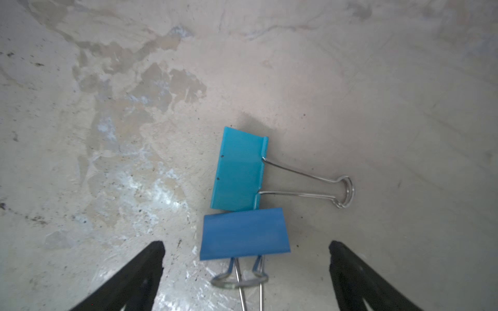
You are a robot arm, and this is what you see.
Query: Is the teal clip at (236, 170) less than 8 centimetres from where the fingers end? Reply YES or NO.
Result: YES
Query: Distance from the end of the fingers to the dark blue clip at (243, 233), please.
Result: Roughly 0.012 metres.
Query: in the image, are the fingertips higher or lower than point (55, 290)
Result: Higher.
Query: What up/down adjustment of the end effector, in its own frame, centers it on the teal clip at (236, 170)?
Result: 0.027 metres up.
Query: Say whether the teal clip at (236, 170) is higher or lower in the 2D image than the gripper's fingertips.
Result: Higher.
